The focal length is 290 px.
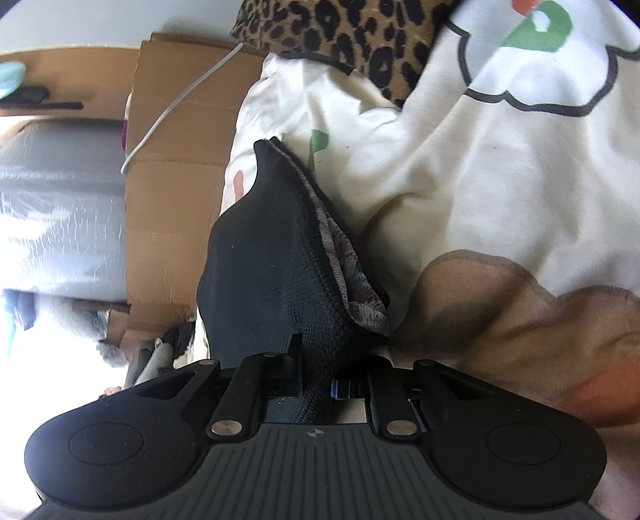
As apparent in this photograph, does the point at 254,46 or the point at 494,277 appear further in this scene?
the point at 254,46

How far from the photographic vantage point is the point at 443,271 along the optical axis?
0.109 meters

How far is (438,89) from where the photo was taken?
0.110 meters

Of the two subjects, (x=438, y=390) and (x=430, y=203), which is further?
(x=430, y=203)

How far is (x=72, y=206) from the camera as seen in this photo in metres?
0.513

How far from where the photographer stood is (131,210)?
0.529m

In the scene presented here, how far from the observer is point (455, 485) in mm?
38

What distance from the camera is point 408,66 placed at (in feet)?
0.377

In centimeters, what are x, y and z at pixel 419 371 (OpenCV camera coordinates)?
(3.1, 3.0, 8.1)

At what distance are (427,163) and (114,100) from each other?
2.657ft

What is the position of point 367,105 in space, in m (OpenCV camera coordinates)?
(0.030, -0.099, 0.156)

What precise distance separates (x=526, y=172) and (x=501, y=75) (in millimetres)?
44

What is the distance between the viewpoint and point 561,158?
6.7 centimetres

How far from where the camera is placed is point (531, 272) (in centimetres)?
8.0

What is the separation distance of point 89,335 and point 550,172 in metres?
1.035

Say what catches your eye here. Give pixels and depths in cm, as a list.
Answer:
- leopard-print cushion (340, 28): 14.4 cm
- cardboard (172, 192): 52.8 cm
- blanket (480, 180): 9.9 cm

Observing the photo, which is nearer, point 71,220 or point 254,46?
point 254,46

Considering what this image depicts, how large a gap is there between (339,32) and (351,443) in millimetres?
211
